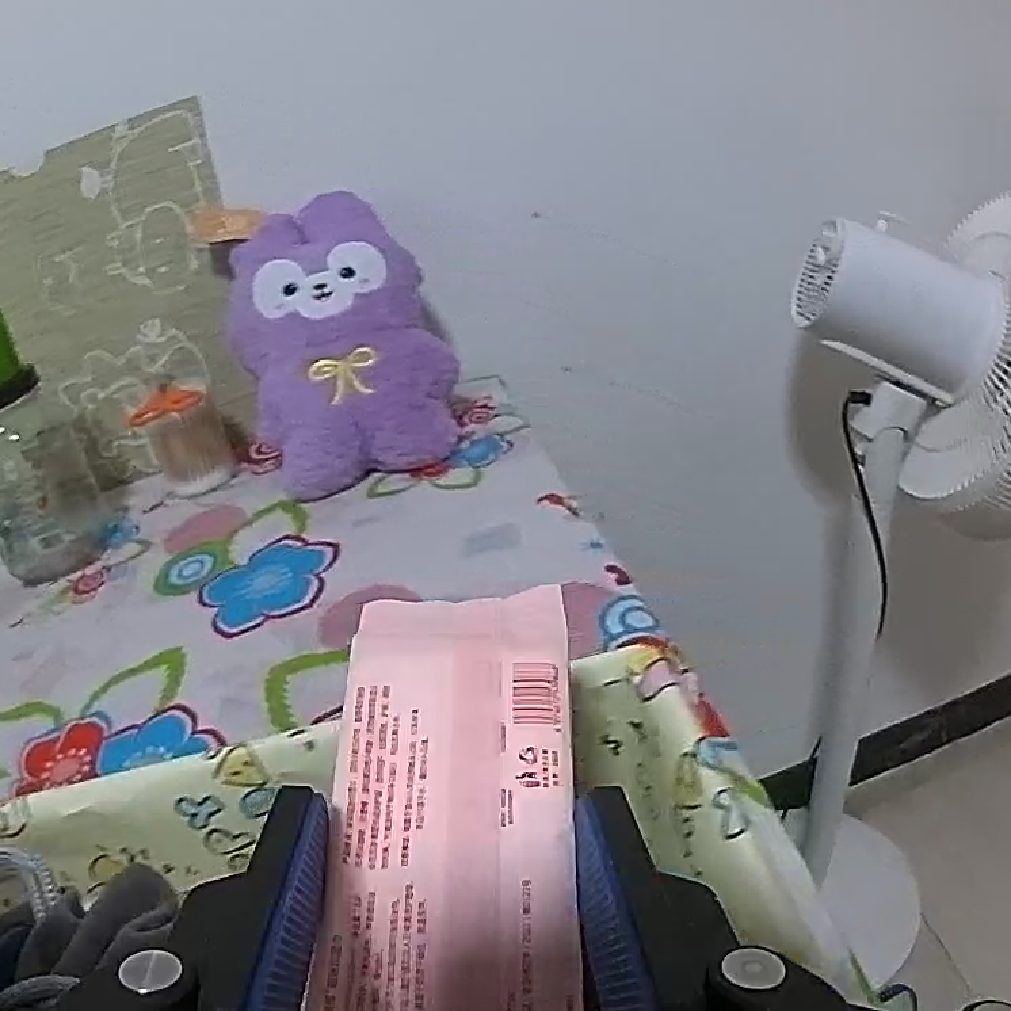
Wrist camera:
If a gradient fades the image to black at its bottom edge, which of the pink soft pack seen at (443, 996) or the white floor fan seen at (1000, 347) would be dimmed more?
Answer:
the pink soft pack
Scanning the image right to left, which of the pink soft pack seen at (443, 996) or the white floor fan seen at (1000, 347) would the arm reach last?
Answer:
the pink soft pack
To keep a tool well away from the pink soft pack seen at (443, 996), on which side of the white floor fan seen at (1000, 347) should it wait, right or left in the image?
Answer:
right
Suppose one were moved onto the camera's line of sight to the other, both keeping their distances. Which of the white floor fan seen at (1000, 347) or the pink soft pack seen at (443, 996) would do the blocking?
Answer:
the pink soft pack
